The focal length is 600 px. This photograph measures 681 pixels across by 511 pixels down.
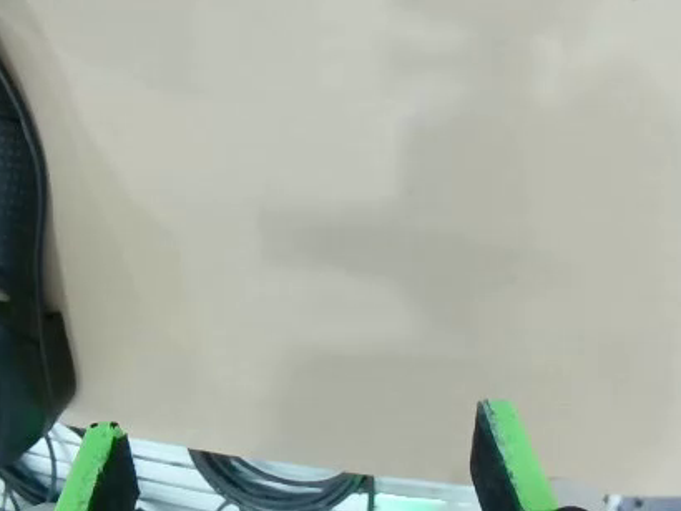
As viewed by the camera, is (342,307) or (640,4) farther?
(342,307)

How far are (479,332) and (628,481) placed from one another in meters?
0.134

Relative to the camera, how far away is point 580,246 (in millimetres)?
263

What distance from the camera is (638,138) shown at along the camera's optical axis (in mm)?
241

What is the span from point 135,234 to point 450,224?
160 mm

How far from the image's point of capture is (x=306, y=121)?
0.267m

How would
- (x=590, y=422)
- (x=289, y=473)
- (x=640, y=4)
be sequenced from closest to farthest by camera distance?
(x=640, y=4)
(x=590, y=422)
(x=289, y=473)

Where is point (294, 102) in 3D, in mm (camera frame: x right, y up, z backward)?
(-20, 69, -264)

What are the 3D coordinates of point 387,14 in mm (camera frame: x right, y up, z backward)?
(21, 103, -244)

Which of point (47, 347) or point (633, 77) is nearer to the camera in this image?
point (633, 77)

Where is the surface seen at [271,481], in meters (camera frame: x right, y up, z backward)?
(-0.062, -0.211, -0.531)

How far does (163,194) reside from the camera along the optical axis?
0.958ft

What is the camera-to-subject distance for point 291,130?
10.61 inches

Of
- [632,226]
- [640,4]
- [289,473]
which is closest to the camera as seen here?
[640,4]

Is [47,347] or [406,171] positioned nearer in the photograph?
[406,171]

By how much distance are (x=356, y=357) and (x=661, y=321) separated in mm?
156

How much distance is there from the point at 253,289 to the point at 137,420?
0.128 metres

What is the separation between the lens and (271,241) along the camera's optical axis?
29.0 cm

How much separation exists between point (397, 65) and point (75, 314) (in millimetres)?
228

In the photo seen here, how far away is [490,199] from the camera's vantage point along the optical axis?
0.865ft

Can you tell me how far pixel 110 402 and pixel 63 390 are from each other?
1.23 inches

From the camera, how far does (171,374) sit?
33.0 cm

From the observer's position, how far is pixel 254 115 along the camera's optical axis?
26.9 cm
